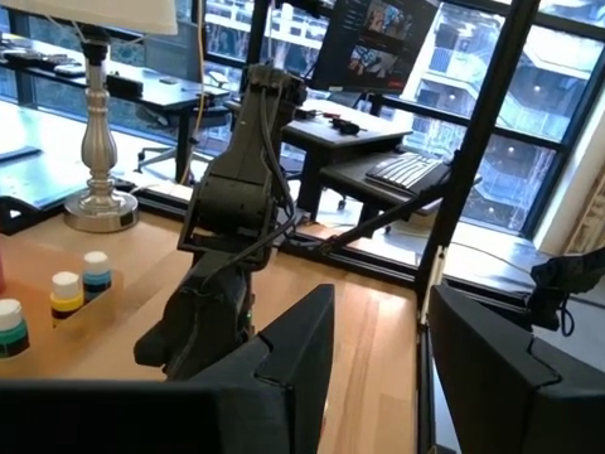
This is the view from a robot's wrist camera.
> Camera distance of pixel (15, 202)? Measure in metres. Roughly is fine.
Approximately 0.78 metres.
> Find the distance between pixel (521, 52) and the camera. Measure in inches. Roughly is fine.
Pixel (521, 52) sits about 24 inches away.
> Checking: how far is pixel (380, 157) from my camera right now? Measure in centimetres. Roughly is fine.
Around 142 centimetres.
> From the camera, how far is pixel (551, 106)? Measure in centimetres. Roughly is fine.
It's roughly 319 centimetres from the lens.
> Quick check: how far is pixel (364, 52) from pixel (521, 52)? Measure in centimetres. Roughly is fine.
The distance is about 72 centimetres.
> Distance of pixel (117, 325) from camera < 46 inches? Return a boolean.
True
